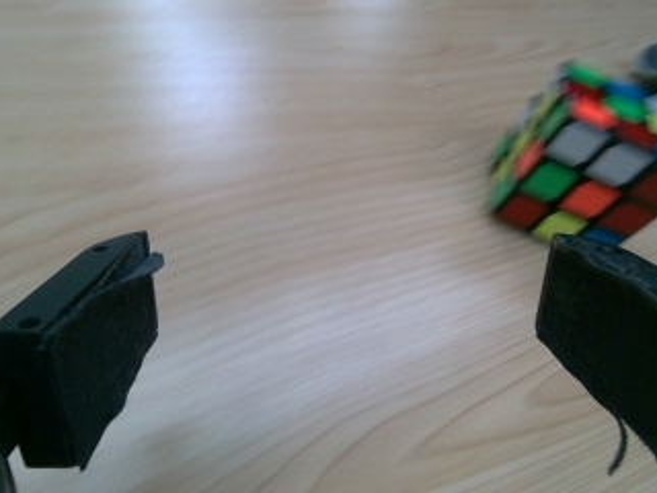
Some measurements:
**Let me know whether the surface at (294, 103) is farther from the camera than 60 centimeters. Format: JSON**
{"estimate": false}

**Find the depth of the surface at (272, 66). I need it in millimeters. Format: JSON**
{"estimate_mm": 256}

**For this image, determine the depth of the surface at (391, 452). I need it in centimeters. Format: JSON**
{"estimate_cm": 14.2}

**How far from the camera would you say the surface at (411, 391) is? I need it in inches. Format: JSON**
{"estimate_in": 6.2}

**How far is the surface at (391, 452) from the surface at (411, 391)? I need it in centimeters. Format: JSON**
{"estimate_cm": 2.3}

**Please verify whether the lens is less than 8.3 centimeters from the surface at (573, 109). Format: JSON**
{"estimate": false}

